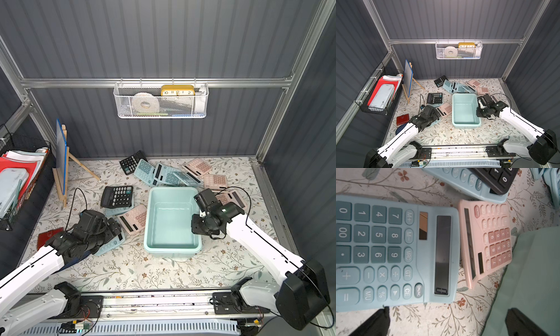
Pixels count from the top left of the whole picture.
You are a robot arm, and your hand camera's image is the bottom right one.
If I wanted my jaws lined up with the blue calculator at pixel (387,252), how far would I slide sideways?
Answer:
2.7 inches to the left
Tool tip moves 9 inches along its heading. Still short of the pink calculator at pixel (485,241) afterwards? Yes or no?
Answer:
No
Gripper needs to go left or right to reach the pink calculator at pixel (485,241)?
Answer:
Right
